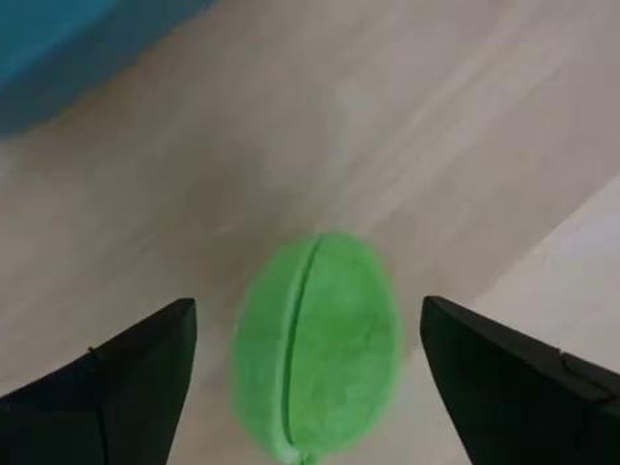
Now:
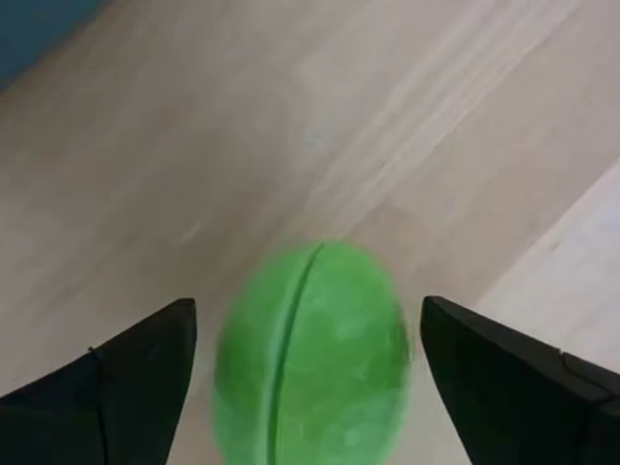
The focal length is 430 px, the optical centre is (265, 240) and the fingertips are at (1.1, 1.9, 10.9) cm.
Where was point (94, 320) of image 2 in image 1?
[138, 298]
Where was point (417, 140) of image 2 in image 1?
[430, 157]
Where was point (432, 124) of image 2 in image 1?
[444, 145]
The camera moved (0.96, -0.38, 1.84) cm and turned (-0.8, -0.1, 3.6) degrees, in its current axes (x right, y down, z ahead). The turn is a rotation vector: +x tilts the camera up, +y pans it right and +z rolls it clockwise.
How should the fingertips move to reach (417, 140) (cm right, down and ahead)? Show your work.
Same point in image 1: (430, 157)
Lens distortion: small
Corrected for the turn = (430, 157) rotated by (0.8, 0.1, -3.6) degrees = (426, 140)
Parallax in x = 426 − 417 = 9 px, too small to triangulate
Depth by eye ≈ 12.4 cm
Right of the camera = (x − centre x) × depth / focal length = (417 − 265) × 12.4 / 430 = 4.4 cm
Down from the camera = (y − centre y) × depth / focal length = (140 − 240) × 12.4 / 430 = -2.9 cm
Offset = (right, down, depth) − fingertips = (4.4, -2.9, 12.4) − (1.1, 1.9, 10.9) = (3.3, -4.8, 1.5) cm
If I closed now, would that point be between the fingertips? no
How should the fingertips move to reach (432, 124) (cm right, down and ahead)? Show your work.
Same point in image 1: (444, 145)
Lens distortion: small
Corrected for the turn = (444, 145) rotated by (0.8, 0.1, -3.6) degrees = (439, 127)
Parallax in x = 439 − 432 = 7 px, too small to triangulate
Depth by eye ≈ 12.4 cm
Right of the camera = (x − centre x) × depth / focal length = (432 − 265) × 12.4 / 430 = 4.8 cm
Down from the camera = (y − centre y) × depth / focal length = (124 − 240) × 12.4 / 430 = -3.3 cm
Offset = (right, down, depth) − fingertips = (4.8, -3.3, 12.4) − (1.1, 1.9, 10.9) = (3.7, -5.2, 1.5) cm
If I closed now, would that point be between the fingertips? no
